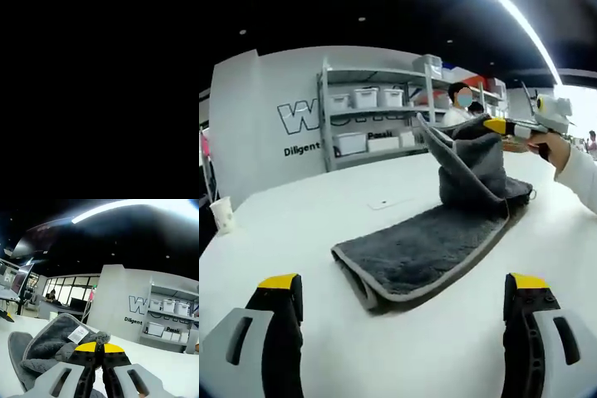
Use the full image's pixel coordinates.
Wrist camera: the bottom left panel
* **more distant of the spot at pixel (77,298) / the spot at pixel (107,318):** The spot at pixel (77,298).
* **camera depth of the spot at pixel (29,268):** 0.4 meters.
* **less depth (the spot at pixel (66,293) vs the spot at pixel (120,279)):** The spot at pixel (120,279).
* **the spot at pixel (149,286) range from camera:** 2.3 meters.
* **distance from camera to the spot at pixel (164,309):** 1.5 meters.
